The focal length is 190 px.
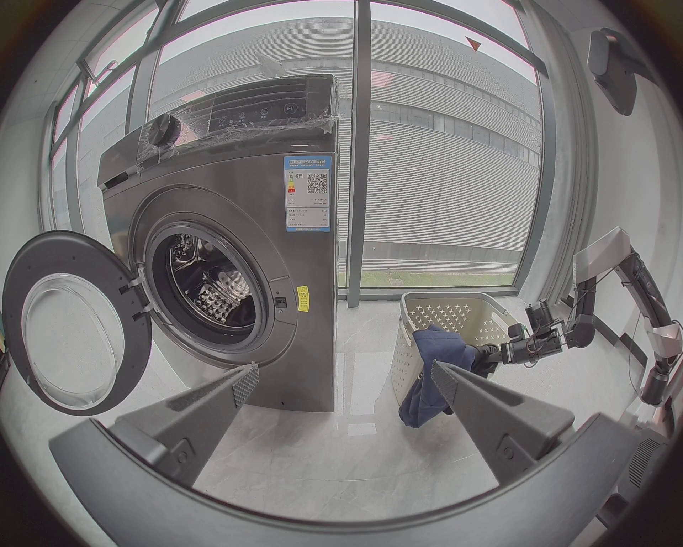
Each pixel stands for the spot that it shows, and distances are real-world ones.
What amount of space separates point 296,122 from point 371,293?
1047 mm

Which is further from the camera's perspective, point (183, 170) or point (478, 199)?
point (478, 199)

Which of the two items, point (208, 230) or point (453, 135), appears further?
point (453, 135)

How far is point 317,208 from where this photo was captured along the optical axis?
10.06 inches

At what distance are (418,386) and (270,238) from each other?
18.60 inches

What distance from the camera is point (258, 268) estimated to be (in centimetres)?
30.7

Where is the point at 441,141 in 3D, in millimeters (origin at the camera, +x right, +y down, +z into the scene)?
(573, -753, 840)

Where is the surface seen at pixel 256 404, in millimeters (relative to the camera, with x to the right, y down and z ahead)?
(-289, 449, 514)

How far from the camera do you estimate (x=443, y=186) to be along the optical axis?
37.56 inches

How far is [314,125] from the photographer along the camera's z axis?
0.198m

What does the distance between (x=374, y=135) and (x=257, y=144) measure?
0.883 metres

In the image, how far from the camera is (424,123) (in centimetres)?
79.6

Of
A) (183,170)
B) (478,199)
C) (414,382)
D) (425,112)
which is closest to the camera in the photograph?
(183,170)

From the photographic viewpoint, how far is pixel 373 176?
0.933m

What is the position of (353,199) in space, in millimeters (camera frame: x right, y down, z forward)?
(59, -349, 836)

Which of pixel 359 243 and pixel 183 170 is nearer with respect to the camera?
pixel 183 170

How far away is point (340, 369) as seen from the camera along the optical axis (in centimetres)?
70.7

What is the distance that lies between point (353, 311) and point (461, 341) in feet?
2.447

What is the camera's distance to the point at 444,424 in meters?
0.465

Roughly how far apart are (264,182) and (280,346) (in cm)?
32.7

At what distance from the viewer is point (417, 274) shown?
47.59 inches

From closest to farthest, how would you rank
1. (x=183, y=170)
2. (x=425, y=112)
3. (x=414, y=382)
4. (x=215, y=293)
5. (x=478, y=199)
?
(x=183, y=170) → (x=414, y=382) → (x=215, y=293) → (x=425, y=112) → (x=478, y=199)

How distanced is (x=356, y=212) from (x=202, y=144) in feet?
2.391
